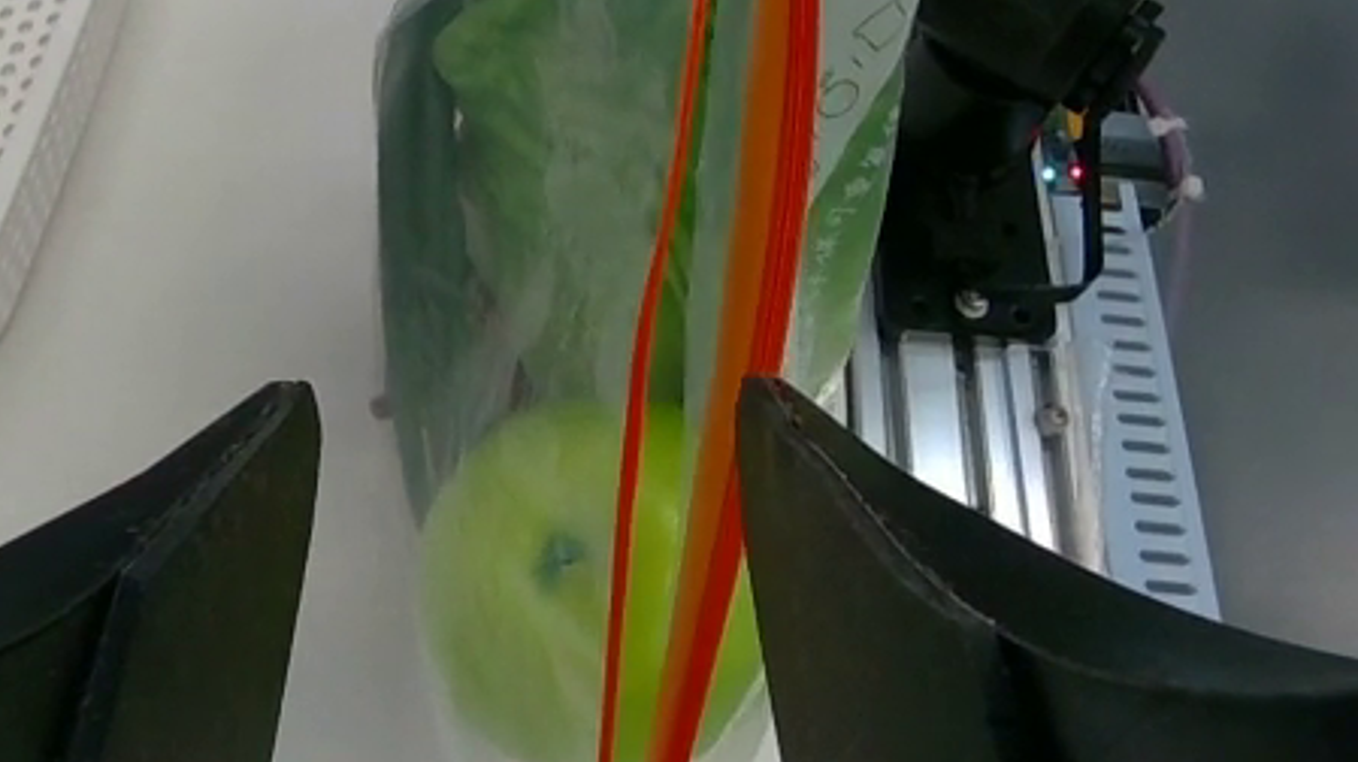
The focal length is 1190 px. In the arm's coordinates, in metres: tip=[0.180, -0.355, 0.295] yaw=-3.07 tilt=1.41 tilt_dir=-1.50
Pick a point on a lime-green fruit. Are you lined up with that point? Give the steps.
Lime-green fruit: pixel (515, 582)
Spot straight below the gripper: (512, 599)
Offset right in the picture ≈ 0.000 m
Offset up in the picture ≈ 0.003 m
Picture right, in the arm's axes = (cos(yaw), sin(yaw)) = (cos(-3.07), sin(-3.07)) = (-0.997, -0.072)
Picture up, in the arm's axes = (-sin(yaw), cos(yaw)) = (0.072, -0.997)
Move = offset right × picture right + offset up × picture up = 0.000 × (-0.997, -0.072) + 0.003 × (0.072, -0.997) = (0.000, -0.003) m
New position = tip + move = (0.180, -0.355) + (0.000, -0.003) = (0.180, -0.358) m
Length of the move = √(0.000² + (-0.003)²) = 0.003 m
Lined up (within 0.02 m)? 0.003 < 0.02, so yes
